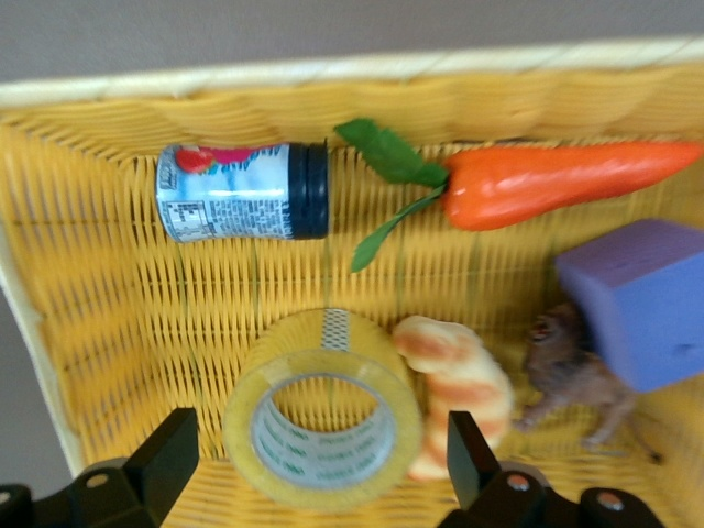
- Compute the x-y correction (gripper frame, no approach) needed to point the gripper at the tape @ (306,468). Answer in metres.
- left by 0.018 meters; down by 0.076 meters
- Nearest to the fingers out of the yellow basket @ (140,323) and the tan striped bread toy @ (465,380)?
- the tan striped bread toy
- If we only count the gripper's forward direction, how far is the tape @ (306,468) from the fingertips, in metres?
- 0.090 meters
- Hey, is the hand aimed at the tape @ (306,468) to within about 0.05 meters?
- no
